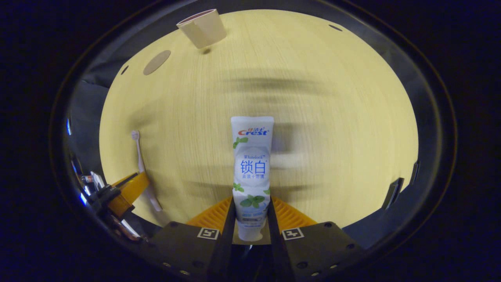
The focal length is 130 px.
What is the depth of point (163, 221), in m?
0.161
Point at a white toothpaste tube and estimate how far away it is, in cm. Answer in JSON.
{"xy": [251, 128], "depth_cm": 11.8}
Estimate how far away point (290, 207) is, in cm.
10.3
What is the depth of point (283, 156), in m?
0.139
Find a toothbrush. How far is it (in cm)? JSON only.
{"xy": [152, 195], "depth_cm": 15.7}
